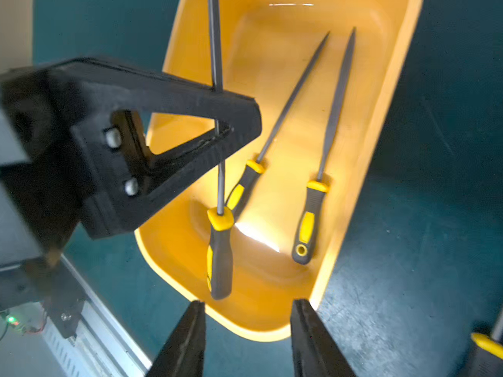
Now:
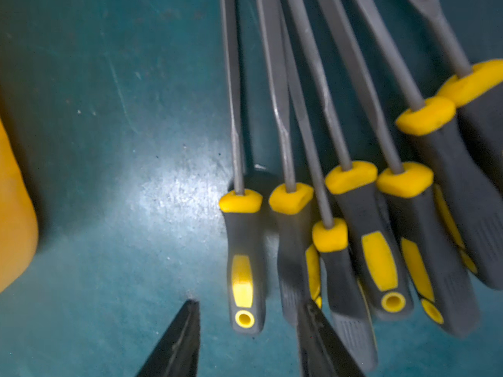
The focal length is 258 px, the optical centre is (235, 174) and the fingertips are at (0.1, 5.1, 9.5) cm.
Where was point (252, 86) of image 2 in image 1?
out of view
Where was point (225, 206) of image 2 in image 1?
[481, 343]
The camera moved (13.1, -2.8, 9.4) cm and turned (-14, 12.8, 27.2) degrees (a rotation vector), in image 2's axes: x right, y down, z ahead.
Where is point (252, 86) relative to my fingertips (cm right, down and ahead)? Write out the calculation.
Match in image 1: out of view, so can't triangulate
Depth by eye ≈ 9.5 cm
Right of the camera ≈ 0.6 cm
Down from the camera ≈ -3.0 cm
From the fingertips = (right, down, depth) − fingertips = (0.6, -3.0, 9.5) − (0.1, 5.1, 9.5) = (0.5, -8.1, 0.0) cm
Between the fingers? no
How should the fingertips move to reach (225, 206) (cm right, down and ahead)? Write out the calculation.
Match in image 1: (481, 343)
Lens distortion: small
Without the rotation = (481, 343) rotated by (14, -12.8, -27.2) degrees = (403, 160)
Shift in x = 403 − 225 = 178 px
Pixels from centre = 403 − 235 = 168 px
Depth = (focal length × move right − pixels from centre × move ahead) ÷ shift = (258 × 13.1 − 168 × 9.4) ÷ 178 = (3379.8 − 1579.2) ÷ 178 = 1800.6 ÷ 178 = 10.1 cm
Right of the camera = (x − centre x) × depth ÷ focal length = (225 − 235) × 10.1 ÷ 258 = -0.4 cm
Down from the camera = (y − centre y) × depth ÷ focal length = (206 − 174) × 10.1 ÷ 258 = 1.3 cm
From the fingertips = (right, down, depth) − fingertips = (-0.4, 1.3, 10.1) − (0.1, 5.1, 9.5) = (-0.5, -3.8, 0.6) cm
Between the fingers? no
